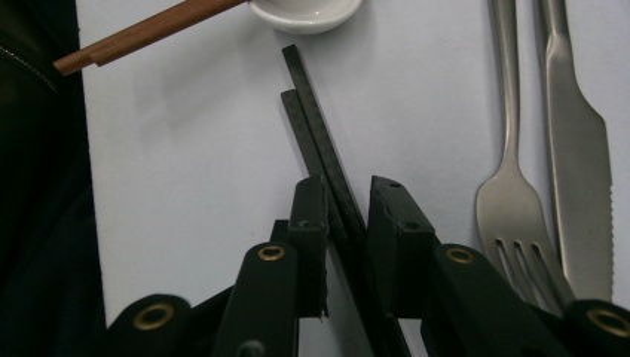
Operator: From this vantage point, how far off is the surface at <554, 211> in inches?
Robot: Roughly 4.2 in.
Operator: Straight-line distance, the surface at <578, 91> to the surface at <311, 240> in inches?
Robot: I'd say 4.7 in.
Operator: I want to know how far the surface at <554, 211> is from the surface at <274, 113>. Report lengths in inches.
Robot: ~4.1 in
Operator: For this image, determine the depth of the surface at <453, 113>. Report lengths in inches.
Robot: I'd estimate 4.8 in.
Operator: The surface at <562, 284> to the surface at <453, 113>, how far in inches?
Robot: About 2.6 in apart.
Operator: Give the depth of the surface at <562, 284> relative to the camera. Report lengths in inches.
Robot: It's about 3.9 in away.
